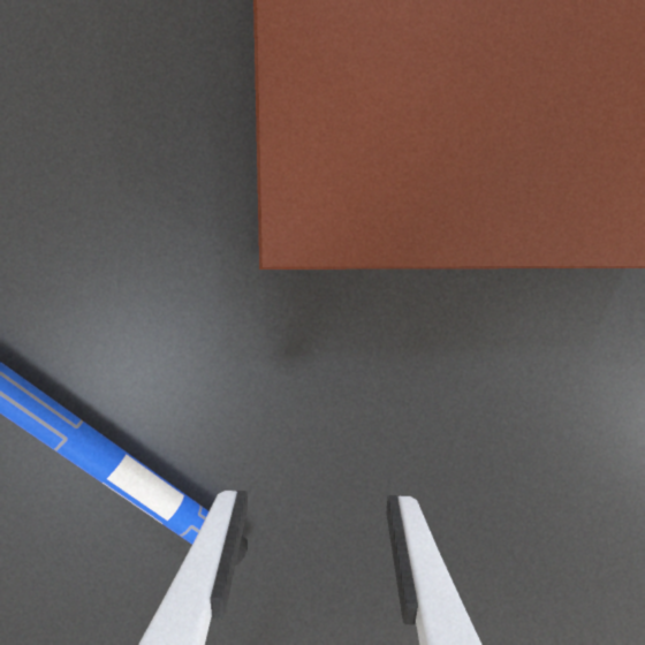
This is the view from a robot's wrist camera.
The forward offset of the marker @ x=100, y=457 from the gripper's fingertips along the tool axis is 28 millimeters.
The forward offset of the spot at x=333, y=309 from the gripper's fingertips along the tool axis is 53 millimeters.
The forward offset of the box @ x=450, y=134 from the gripper's fingertips along the tool axis is 40 millimeters.
The forward offset of the spot at x=553, y=587 from the gripper's fingertips along the tool axis is 50 millimeters.
The forward offset of the spot at x=517, y=611 from the gripper's fingertips along the tool axis is 47 millimeters.
With the gripper as reference, the marker @ x=100, y=457 sits to the left.
The in-plane displacement between the gripper axis and the box @ x=450, y=134 amounts to 33 millimeters right and 81 millimeters up.
